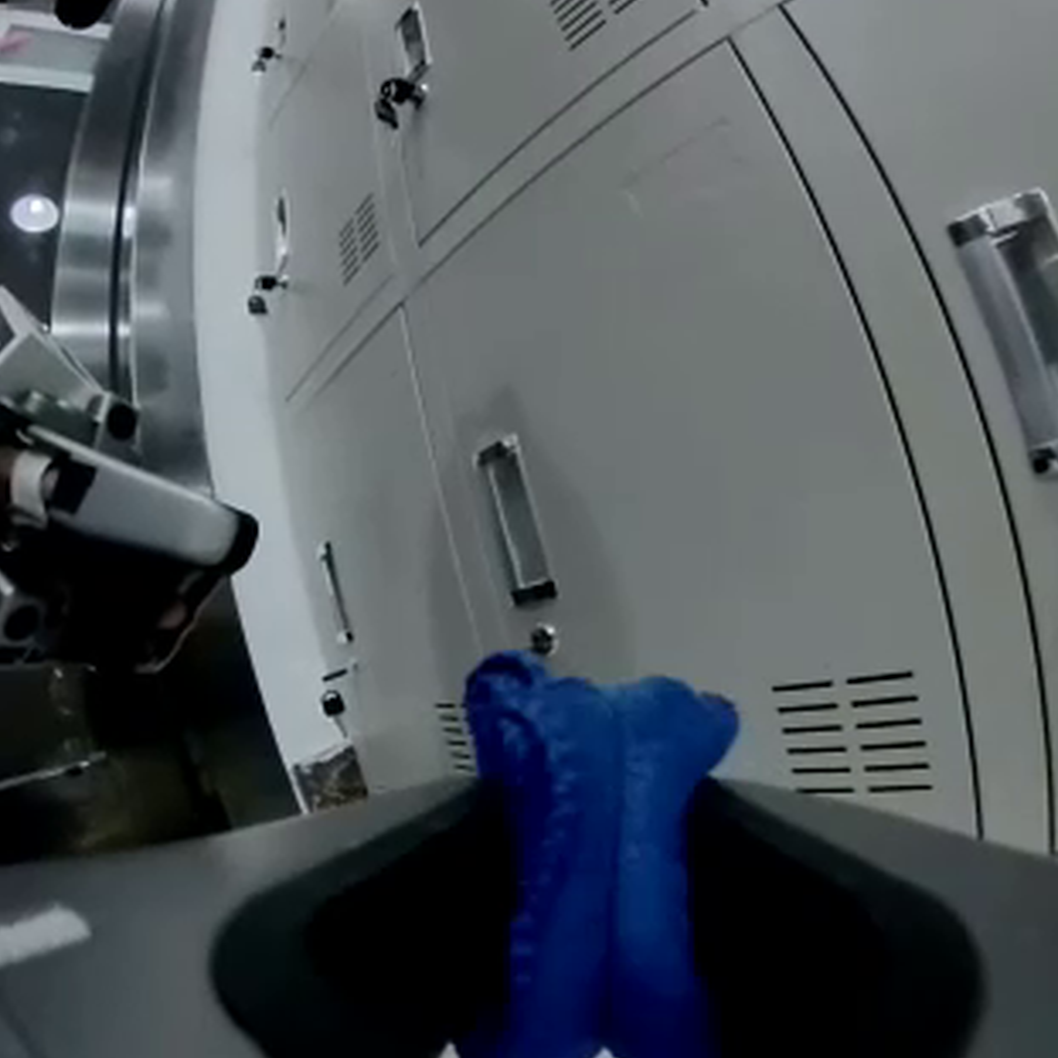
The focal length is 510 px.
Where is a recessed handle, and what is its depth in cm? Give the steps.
Pixel: (498, 460)
Opposite edges: (494, 443), (535, 605)
Apparent span = √((535 − 494)² + (605 − 443)²) = 167 px
Real span ≈ 10.7 cm
Depth = focal length × real span / apparent span = 510 × 10.7 / 167 = 32.7 cm
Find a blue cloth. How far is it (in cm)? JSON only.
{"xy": [597, 773], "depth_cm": 8.3}
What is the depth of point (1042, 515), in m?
0.154
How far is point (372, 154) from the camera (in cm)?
38.9
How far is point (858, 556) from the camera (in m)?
0.200
